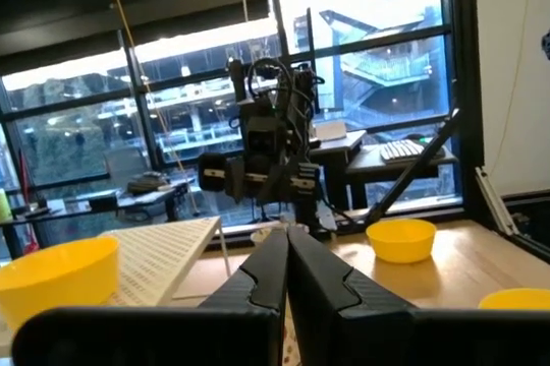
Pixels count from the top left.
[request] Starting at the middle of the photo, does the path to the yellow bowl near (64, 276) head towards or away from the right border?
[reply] away from
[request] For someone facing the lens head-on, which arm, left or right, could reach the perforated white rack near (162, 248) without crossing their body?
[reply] right
